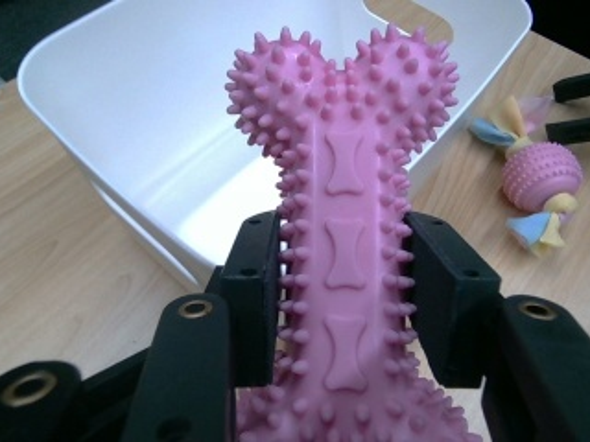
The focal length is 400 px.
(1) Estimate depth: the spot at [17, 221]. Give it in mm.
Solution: 313 millimetres
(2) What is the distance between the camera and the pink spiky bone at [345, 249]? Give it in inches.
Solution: 3 inches
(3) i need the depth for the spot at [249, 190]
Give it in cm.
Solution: 34 centimetres
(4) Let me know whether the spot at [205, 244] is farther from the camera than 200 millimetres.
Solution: Yes
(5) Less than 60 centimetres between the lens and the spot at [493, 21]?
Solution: Yes
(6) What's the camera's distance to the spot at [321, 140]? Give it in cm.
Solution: 8 centimetres
